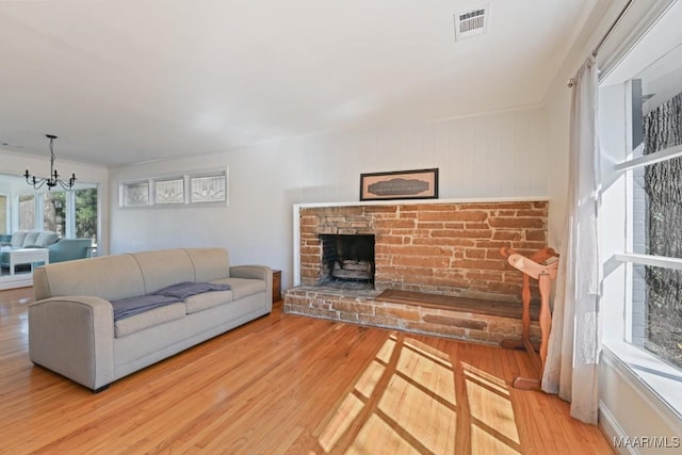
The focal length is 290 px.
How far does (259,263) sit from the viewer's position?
4.73 m

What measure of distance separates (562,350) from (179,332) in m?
2.98

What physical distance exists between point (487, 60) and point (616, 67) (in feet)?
2.95

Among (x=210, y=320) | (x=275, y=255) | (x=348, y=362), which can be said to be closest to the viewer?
(x=348, y=362)

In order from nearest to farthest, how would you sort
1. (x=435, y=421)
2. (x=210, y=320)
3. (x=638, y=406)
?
(x=638, y=406), (x=435, y=421), (x=210, y=320)

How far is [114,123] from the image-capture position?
11.9ft

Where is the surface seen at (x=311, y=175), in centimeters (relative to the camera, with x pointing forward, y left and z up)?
(432, 44, 79)

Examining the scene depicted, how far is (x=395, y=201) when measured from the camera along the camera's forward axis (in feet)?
12.0

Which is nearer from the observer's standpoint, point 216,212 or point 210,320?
point 210,320

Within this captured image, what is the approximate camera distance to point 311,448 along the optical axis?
1.50m

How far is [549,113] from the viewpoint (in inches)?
116

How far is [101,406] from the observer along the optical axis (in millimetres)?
1866

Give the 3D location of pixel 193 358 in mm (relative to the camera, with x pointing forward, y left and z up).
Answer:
(2537, 1303, -1158)

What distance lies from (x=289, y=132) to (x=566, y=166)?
3.24m

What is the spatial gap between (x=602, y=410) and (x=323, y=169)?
367 centimetres

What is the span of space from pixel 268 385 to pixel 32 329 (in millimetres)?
1995

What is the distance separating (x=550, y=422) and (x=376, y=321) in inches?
69.5

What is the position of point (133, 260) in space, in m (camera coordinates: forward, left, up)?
(2.92, 2.11, -0.34)

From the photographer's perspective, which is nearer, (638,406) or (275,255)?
(638,406)

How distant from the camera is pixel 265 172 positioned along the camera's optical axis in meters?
4.69

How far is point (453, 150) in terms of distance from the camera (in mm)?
3539

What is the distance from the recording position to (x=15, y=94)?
2.81 m
